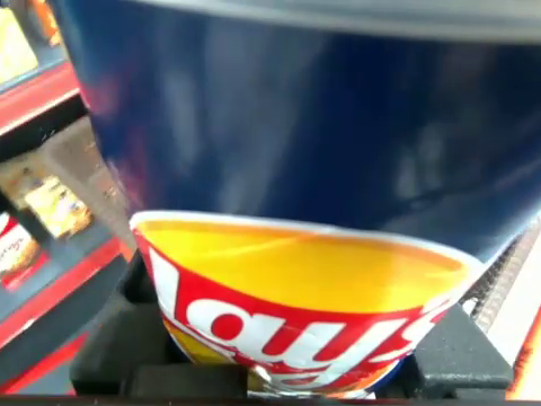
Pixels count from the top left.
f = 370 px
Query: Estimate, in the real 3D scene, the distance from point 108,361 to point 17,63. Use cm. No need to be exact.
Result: The direct distance between point 108,361 and point 17,63 works out to 53 centimetres.
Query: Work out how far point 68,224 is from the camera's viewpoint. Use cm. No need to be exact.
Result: The scene depth at point 68,224 is 77 centimetres.
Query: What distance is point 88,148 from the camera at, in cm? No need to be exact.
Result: Looking through the camera, point 88,148 is about 51 centimetres away.
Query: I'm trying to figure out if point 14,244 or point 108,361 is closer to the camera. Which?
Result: Of point 14,244 and point 108,361, the shallower in depth is point 108,361.
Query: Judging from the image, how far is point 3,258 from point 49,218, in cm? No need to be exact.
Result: Point 49,218 lies at a distance from point 3,258 of about 11 centimetres.
